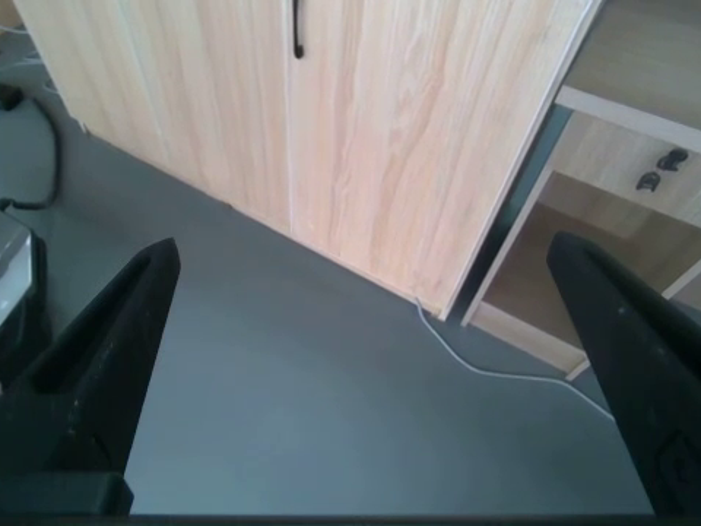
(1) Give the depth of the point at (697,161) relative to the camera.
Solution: 689 mm
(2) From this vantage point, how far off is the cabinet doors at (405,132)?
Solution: 856 mm
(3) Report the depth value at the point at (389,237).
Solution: 1061 mm
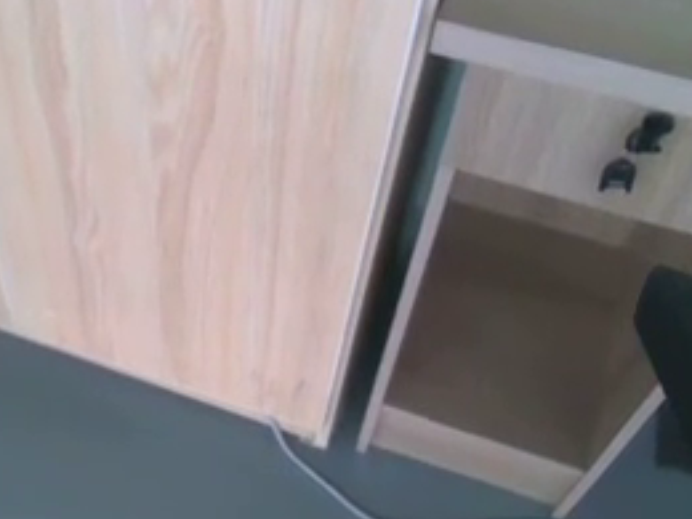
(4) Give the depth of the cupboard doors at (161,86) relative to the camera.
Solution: 773 mm
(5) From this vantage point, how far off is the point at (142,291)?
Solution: 987 mm
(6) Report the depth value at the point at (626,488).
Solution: 1230 mm
